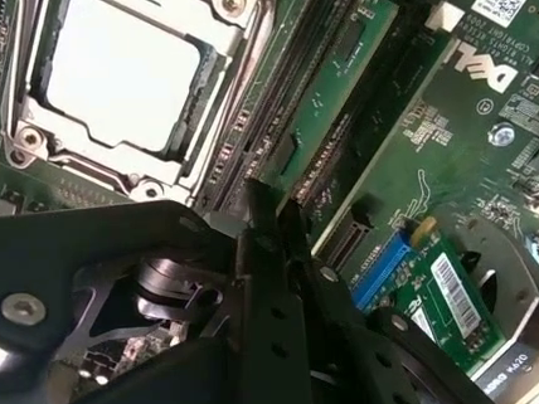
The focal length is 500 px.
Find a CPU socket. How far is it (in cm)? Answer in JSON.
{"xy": [139, 40], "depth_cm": 15.5}
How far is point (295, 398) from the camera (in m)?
0.076
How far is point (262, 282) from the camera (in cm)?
10.5
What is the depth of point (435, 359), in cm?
11.2
